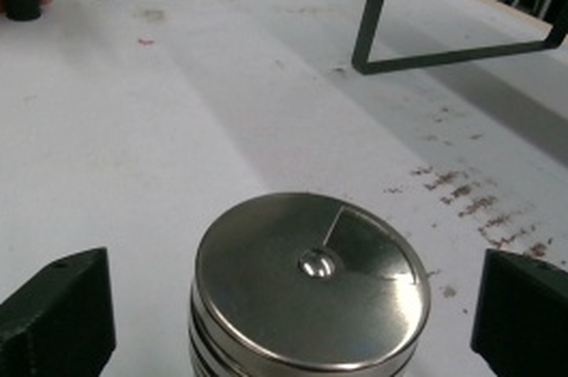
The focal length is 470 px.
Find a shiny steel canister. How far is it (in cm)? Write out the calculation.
Location: (311, 292)
Edge pixels: (191, 349), (414, 349)
Size in pixels = 414 − 191 = 223 px
Real size ≈ 4.1 cm
Depth = focal length × real size / size in pixels = 470 × 4.1 / 223 = 8.6 cm
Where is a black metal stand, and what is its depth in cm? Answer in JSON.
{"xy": [416, 61], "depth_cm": 33.7}
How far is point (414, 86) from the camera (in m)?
0.31
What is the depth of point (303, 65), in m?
0.32
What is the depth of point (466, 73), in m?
0.34
